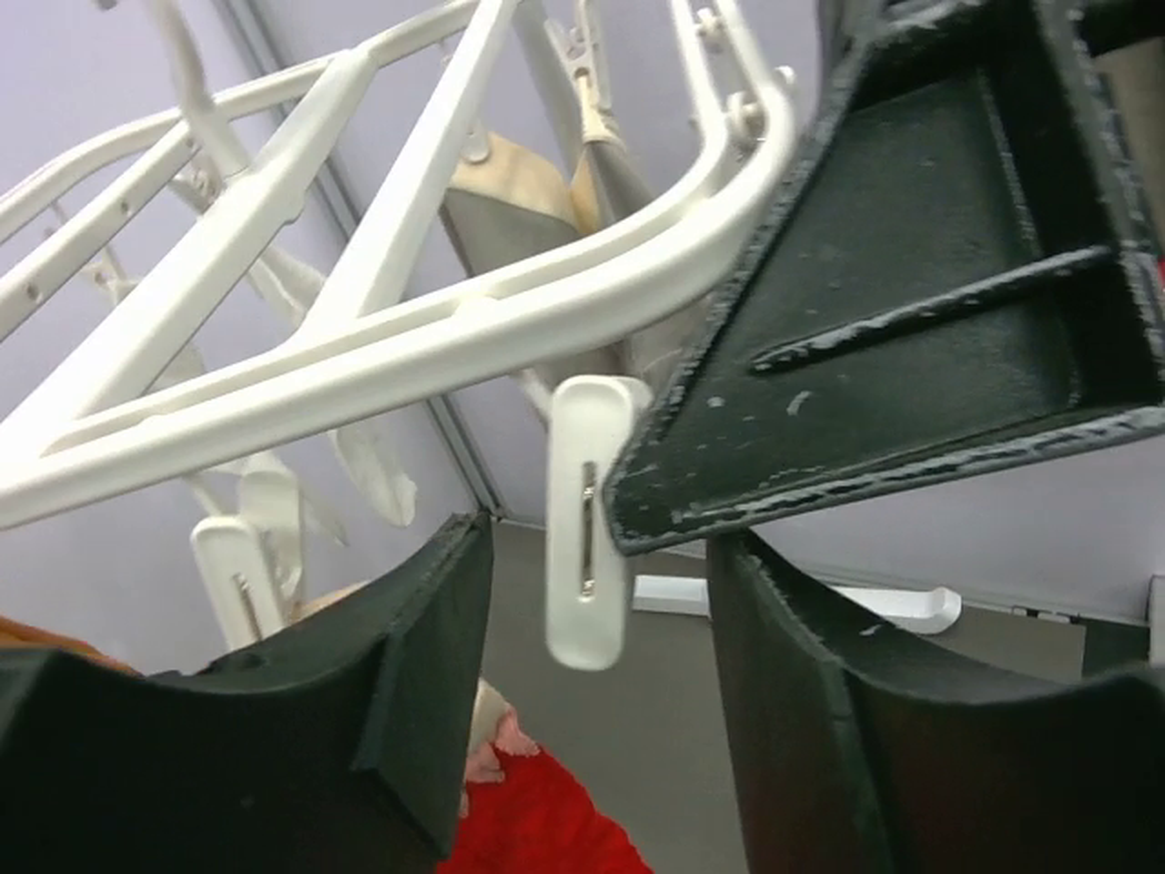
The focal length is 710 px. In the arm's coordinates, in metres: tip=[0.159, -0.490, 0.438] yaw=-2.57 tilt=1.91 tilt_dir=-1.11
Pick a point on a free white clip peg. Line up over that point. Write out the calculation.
Free white clip peg: at (587, 519)
Spot straight below the gripper: (596, 529)
Offset right in the image: about 0.005 m
Offset up in the image: about -0.025 m
Image right, in the arm's axes = (cos(yaw), sin(yaw)) = (cos(-2.57), sin(-2.57)) = (-0.841, -0.541)
Image up, in the arm's axes = (-sin(yaw), cos(yaw)) = (0.541, -0.841)
Move = offset right * image right + offset up * image up = 0.005 * (-0.841, -0.541) + (-0.025) * (0.541, -0.841) = (-0.018, 0.018) m
New position = tip + move = (0.159, -0.490) + (-0.018, 0.018) = (0.141, -0.472) m
Length of the move = sqrt((-0.018)^2 + 0.018^2) = 0.025 m
Lined up already (within 0.02 m)? 0.025 >= 0.02, so no
